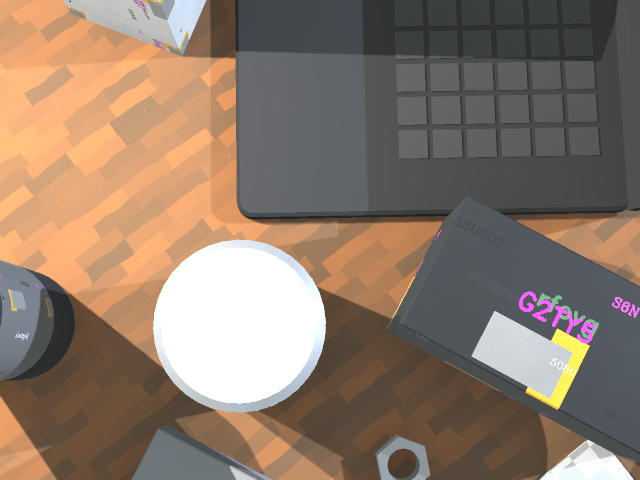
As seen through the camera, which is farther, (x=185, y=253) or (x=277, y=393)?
(x=185, y=253)

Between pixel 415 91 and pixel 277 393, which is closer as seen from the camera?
pixel 277 393

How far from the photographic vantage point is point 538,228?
491 millimetres

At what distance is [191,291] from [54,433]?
6.14 inches

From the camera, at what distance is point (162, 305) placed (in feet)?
1.225

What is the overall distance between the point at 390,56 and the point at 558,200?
0.123 metres

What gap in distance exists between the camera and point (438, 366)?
1.574 feet

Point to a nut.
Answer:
(402, 444)

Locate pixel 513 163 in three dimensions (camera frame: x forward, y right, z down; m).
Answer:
(0.484, 0.107, -0.042)

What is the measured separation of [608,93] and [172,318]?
0.278 metres

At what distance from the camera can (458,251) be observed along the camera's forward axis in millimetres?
410

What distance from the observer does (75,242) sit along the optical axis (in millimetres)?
486

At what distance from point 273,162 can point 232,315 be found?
133 millimetres

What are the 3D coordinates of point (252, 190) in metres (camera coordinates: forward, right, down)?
(0.480, -0.037, -0.027)

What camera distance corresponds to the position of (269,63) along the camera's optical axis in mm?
489

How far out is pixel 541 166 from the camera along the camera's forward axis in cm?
48.3

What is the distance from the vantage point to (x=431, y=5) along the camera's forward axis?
0.494 metres

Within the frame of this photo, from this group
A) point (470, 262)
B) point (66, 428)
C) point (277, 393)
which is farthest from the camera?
point (66, 428)
